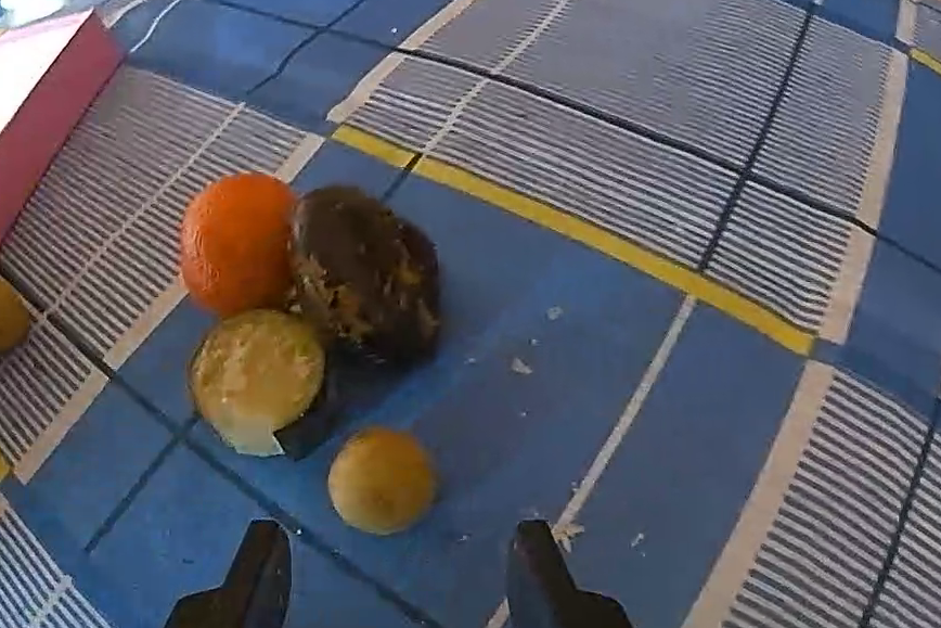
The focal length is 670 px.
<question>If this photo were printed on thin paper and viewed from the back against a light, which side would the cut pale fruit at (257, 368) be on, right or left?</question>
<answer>Right</answer>
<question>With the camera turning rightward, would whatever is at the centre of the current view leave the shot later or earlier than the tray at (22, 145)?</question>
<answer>Later</answer>
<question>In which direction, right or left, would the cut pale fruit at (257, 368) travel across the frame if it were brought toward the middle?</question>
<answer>Right</answer>
